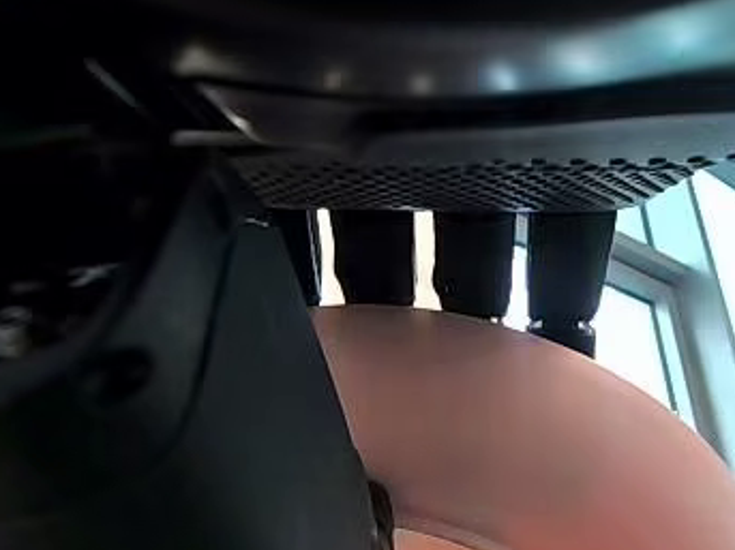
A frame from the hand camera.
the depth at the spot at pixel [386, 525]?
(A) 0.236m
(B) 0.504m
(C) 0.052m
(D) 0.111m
D
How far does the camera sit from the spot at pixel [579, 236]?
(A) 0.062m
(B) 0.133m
B
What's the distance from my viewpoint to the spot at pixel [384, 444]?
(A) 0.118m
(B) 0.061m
A
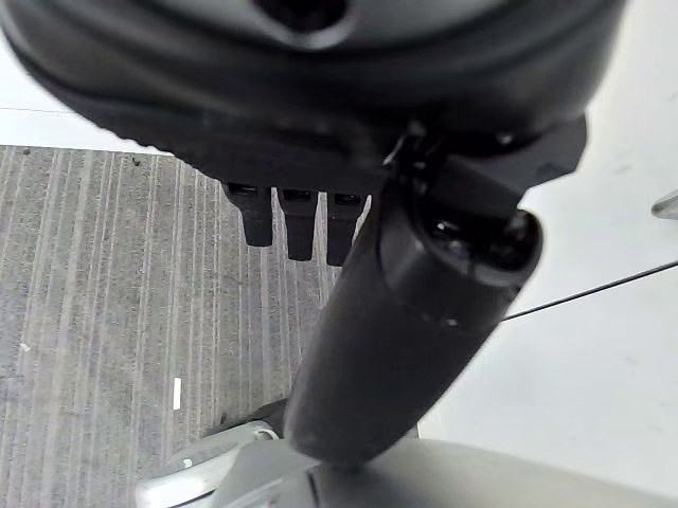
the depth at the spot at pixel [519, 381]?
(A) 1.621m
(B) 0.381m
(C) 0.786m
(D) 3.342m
B
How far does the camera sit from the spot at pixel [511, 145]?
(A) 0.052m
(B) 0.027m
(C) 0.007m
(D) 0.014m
A
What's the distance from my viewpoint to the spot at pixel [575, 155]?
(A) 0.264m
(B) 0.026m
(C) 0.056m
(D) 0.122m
C
